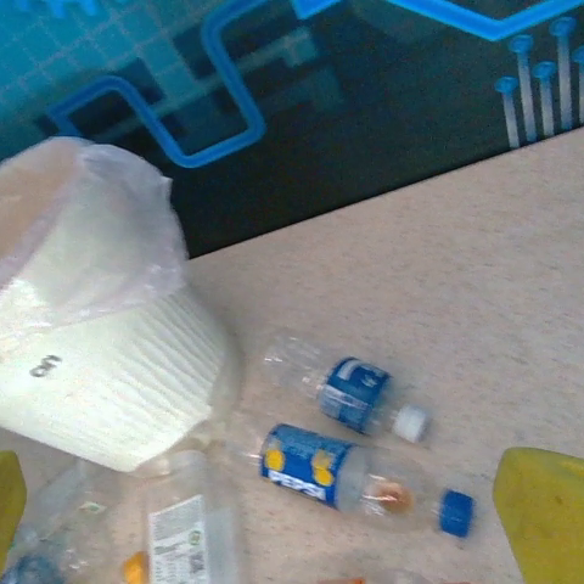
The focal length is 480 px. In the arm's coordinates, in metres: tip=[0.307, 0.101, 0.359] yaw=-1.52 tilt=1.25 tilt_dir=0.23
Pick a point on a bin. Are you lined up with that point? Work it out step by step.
Bin: at (78, 377)
Spot straight below the gripper: below the picture
Offset right in the picture: about -0.236 m
Offset up in the picture: about 0.173 m
Picture right, in the arm's axes = (cos(yaw), sin(yaw)) = (cos(-1.52), sin(-1.52)) = (0.051, -0.999)
Picture up, in the arm's axes = (-sin(yaw), cos(yaw)) = (0.999, 0.051)
Move = offset right * picture right + offset up * picture up = -0.236 * (0.051, -0.999) + 0.173 * (0.999, 0.051) = (0.161, 0.245) m
New position = tip + move = (0.307, 0.101) + (0.161, 0.245) = (0.468, 0.346) m
Distance to move = sqrt(0.161^2 + 0.245^2) = 0.293 m
Lined up (within 0.02 m)? 0.293 >= 0.02, so no
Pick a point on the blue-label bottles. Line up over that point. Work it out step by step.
Blue-label bottles: at (327, 469)
Spot straight below the gripper: below the picture
Offset right in the picture: about -0.085 m
Offset up in the picture: about 0.122 m
Picture right, in the arm's axes = (cos(yaw), sin(yaw)) = (cos(-1.52), sin(-1.52)) = (0.051, -0.999)
Picture up, in the arm's axes = (-sin(yaw), cos(yaw)) = (0.999, 0.051)
Move = offset right * picture right + offset up * picture up = -0.085 * (0.051, -0.999) + 0.122 * (0.999, 0.051) = (0.118, 0.091) m
New position = tip + move = (0.307, 0.101) + (0.118, 0.091) = (0.425, 0.192) m
Distance to move = sqrt(0.118^2 + 0.091^2) = 0.149 m
Lined up to begin with (within 0.02 m)? 0.149 >= 0.02, so no
